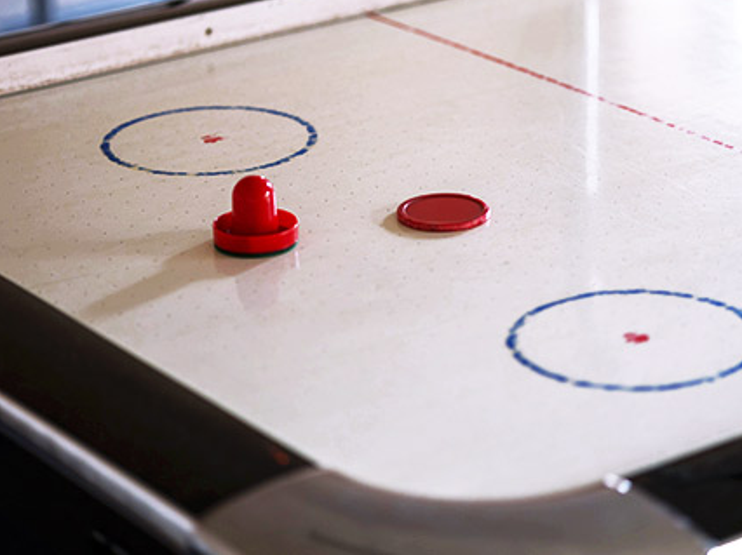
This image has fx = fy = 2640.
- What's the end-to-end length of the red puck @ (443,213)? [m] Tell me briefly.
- About 0.08 metres.
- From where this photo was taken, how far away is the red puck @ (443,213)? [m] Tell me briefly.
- About 2.25 metres from the camera.
